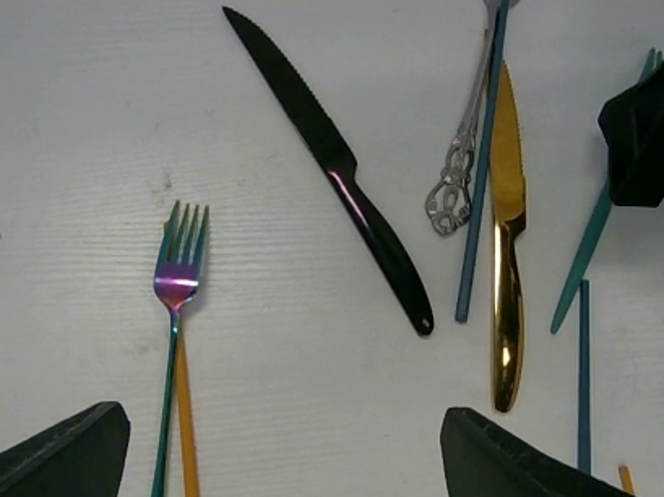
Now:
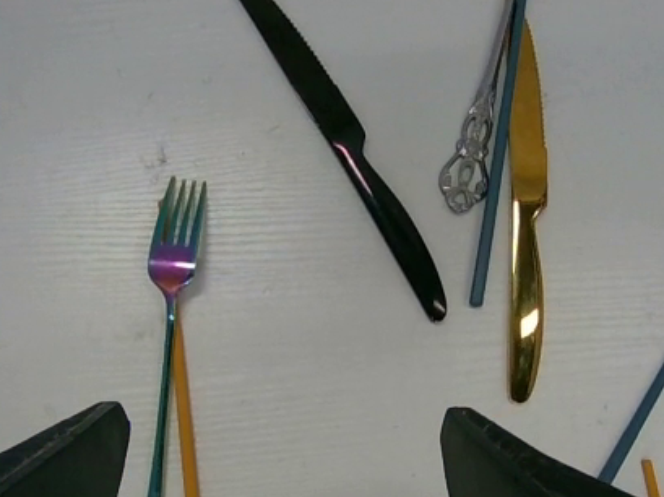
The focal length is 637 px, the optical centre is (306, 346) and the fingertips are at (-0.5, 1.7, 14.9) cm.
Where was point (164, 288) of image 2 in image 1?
[169, 304]
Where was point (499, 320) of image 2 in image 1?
[482, 335]
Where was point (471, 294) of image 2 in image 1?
[456, 310]
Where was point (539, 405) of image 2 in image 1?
[521, 415]
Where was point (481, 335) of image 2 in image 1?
[466, 348]
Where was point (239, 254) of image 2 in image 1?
[239, 272]
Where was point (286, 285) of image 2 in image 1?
[283, 301]
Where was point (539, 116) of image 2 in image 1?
[517, 146]
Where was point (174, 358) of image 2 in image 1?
[177, 370]
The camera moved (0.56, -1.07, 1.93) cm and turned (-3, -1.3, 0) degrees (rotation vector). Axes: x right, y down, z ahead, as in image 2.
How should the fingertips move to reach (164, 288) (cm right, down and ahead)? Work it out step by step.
Same point in image 1: (169, 304)
Lens distortion: small
Without the rotation = (169, 304) rotated by (3, 1.3, 0) degrees = (183, 271)
Disparity in x = 183 − 164 = 19 px
Pixels from centre = 183 − 306 = -123 px
Depth = (focal length × move right − pixels from centre × move ahead) / disparity = (637 × 0.56 − (-123) × 1.93) / 19 = (356.72 − (-237.39)) / 19 = 594.11 / 19 = 31.3 cm
Right of the camera = (x − centre x) × depth / focal length = (164 − 306) × 31.3 / 637 = -7.0 cm
Down from the camera = (y − centre y) × depth / focal length = (288 − 346) × 31.3 / 637 = -2.8 cm
Offset = (right, down, depth) − fingertips = (-7.0, -2.8, 31.3) − (-0.5, 1.7, 14.9) = (-6.5, -4.5, 16.4) cm
Between the fingers? no
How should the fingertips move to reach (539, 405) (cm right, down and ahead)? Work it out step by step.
Same point in image 1: (521, 415)
Lens distortion: small
Without the rotation = (521, 415) rotated by (3, 1.3, 0) degrees = (536, 382)
Disparity in y = 382 − 405 = -23 px
Pixels from centre = 382 − 346 = 36 px
Depth = (focal length × move down − pixels from centre × move ahead) / disparity = (637 × (-1.07) − 36 × 1.93) / (-23) = (-681.59 − 69.48) / (-23) = -751.07 / (-23) = 32.7 cm
Right of the camera = (x − centre x) × depth / focal length = (539 − 306) × 32.7 / 637 = 12.0 cm
Down from the camera = (y − centre y) × depth / focal length = (405 − 346) × 32.7 / 637 = 3.0 cm
Offset = (right, down, depth) − fingertips = (12.0, 3.0, 32.7) − (-0.5, 1.7, 14.9) = (12.5, 1.3, 17.8) cm
Between the fingers? no
